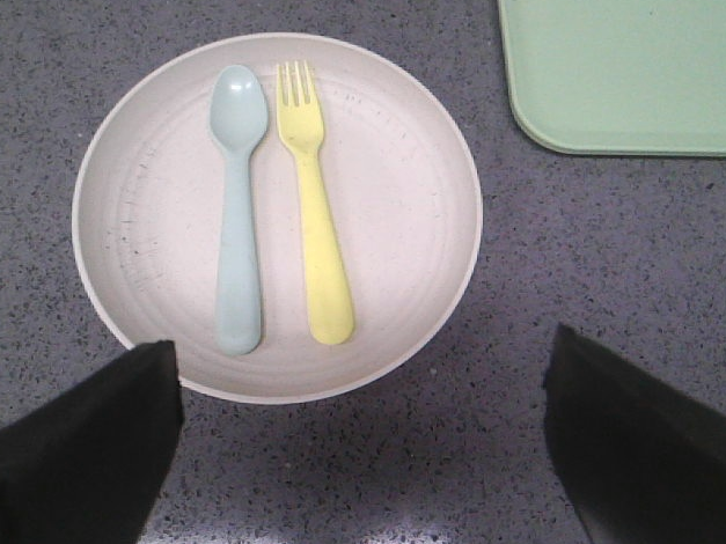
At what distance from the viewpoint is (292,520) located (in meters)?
0.258

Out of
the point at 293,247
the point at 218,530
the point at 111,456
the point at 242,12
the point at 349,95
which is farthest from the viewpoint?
the point at 242,12

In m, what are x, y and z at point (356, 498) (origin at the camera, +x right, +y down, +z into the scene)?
(-0.003, 0.102, 0.263)

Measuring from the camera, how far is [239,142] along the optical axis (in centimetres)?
30.8

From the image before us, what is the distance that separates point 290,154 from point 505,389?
170 millimetres

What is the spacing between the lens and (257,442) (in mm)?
268

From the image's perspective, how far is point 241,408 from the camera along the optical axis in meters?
0.273

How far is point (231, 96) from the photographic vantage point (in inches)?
12.34

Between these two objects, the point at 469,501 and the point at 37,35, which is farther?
the point at 37,35

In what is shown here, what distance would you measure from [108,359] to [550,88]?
0.287m

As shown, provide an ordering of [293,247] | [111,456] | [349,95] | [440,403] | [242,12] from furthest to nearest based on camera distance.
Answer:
[242,12]
[349,95]
[293,247]
[440,403]
[111,456]

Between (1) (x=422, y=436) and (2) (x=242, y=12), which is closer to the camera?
(1) (x=422, y=436)

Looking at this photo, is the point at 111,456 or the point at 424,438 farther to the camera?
the point at 424,438

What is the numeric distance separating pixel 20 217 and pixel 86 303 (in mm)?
61

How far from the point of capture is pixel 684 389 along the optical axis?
0.289m

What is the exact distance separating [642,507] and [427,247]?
22.5cm

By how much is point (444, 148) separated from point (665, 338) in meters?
0.151

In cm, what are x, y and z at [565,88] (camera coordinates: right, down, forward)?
(12.2, -11.1, 34.0)

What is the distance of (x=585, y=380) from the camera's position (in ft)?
0.309

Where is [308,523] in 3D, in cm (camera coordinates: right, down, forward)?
(-2.4, 11.1, 25.8)

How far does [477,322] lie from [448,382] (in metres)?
0.035

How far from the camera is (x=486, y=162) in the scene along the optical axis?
324 millimetres

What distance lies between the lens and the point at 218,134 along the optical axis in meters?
0.309
